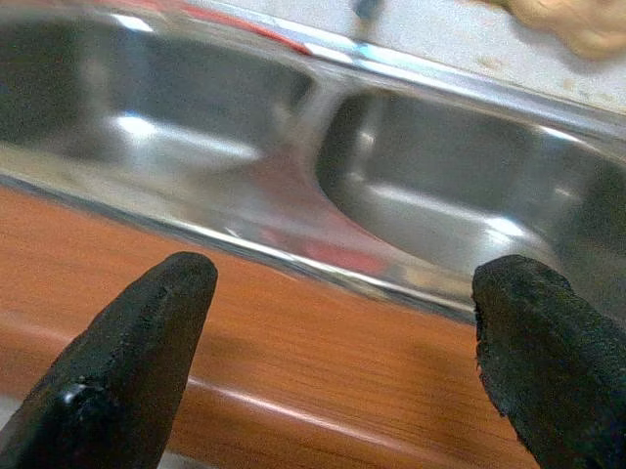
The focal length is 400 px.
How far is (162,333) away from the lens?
0.233 feet

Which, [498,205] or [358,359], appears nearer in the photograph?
[358,359]

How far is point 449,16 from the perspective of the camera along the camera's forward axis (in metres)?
0.543

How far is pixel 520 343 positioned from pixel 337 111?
368mm

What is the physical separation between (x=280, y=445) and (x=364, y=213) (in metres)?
0.421

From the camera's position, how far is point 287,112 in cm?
52.9

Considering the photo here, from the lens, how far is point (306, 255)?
0.604 ft

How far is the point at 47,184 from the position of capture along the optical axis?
0.590 feet

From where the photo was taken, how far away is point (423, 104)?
0.517 metres

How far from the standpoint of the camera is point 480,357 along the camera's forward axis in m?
0.095

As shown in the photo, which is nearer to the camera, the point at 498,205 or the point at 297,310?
the point at 297,310

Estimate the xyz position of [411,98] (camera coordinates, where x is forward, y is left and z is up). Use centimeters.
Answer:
(51.4, -12.8, 17.1)

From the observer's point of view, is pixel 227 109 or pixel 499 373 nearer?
pixel 499 373

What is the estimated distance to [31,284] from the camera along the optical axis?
13.8 cm

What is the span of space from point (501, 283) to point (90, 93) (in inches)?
23.37

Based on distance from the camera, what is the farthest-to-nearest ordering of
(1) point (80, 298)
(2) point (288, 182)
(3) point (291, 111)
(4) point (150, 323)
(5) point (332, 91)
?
(3) point (291, 111) → (5) point (332, 91) → (2) point (288, 182) → (1) point (80, 298) → (4) point (150, 323)

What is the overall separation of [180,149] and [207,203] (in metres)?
0.411

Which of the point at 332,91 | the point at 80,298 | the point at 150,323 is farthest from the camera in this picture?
the point at 332,91

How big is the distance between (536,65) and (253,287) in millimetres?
578

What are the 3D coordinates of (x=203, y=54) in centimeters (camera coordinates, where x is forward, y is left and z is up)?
(53.6, 14.9, 23.9)

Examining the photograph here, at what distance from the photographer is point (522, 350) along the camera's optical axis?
79 millimetres

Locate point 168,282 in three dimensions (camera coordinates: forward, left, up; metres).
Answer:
(0.081, 0.030, -0.011)

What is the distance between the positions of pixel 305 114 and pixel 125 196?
0.213 meters
